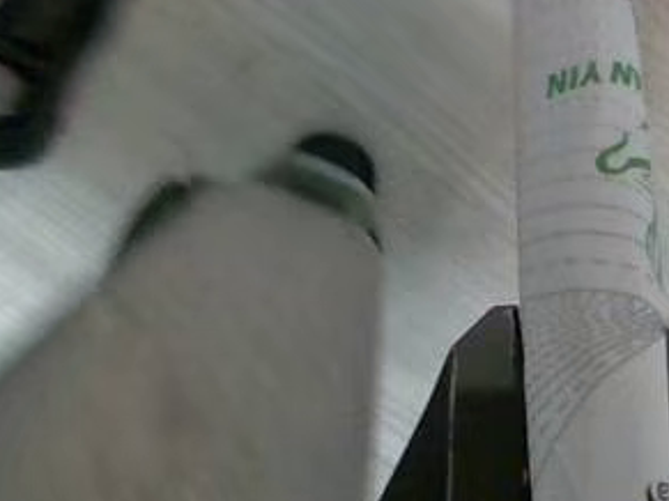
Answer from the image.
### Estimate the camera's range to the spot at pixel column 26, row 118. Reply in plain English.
The distance between the camera and the spot at pixel column 26, row 118 comes out to 61 cm.

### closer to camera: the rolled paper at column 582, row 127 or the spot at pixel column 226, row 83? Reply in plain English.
Of the rolled paper at column 582, row 127 and the spot at pixel column 226, row 83, the camera is closer to the rolled paper at column 582, row 127.

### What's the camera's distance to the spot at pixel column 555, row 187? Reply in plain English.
The camera is separated from the spot at pixel column 555, row 187 by 9 cm.

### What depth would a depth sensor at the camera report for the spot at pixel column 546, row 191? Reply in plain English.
From where the picture was taken, the spot at pixel column 546, row 191 is about 9 cm away.

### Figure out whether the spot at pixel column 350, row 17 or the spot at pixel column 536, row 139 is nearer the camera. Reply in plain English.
Weighing the spot at pixel column 536, row 139 against the spot at pixel column 350, row 17 for camera distance, the nearer is the spot at pixel column 536, row 139.

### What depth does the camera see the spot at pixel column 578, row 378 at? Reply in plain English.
Measured from the camera, the spot at pixel column 578, row 378 is 8 cm away.

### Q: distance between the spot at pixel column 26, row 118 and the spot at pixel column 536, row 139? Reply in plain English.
In the real scene, the spot at pixel column 26, row 118 and the spot at pixel column 536, row 139 are separated by 56 cm, point to point.

